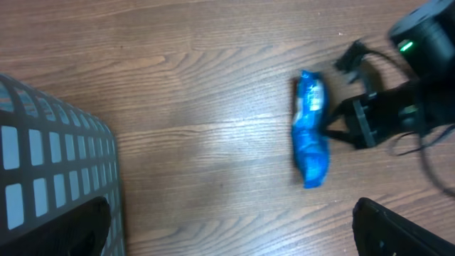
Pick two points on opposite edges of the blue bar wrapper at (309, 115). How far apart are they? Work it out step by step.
Actual span ≈ 18.6 cm
Endpoints: (309, 72), (311, 187)
Span in pixels = √((311 − 309)² + (187 − 72)²) = 115 px
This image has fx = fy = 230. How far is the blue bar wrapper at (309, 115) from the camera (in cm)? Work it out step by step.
Distance = focal length × actual span ÷ span in pixels = 230 × 18.6 ÷ 115 = 37.2 cm
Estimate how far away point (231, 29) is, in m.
0.402
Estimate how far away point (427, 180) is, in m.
0.405
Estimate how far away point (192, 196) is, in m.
0.382
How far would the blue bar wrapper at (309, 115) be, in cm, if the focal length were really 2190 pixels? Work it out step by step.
Distance = focal length × actual span ÷ span in pixels = 2190 × 18.6 ÷ 115 = 354.2 cm
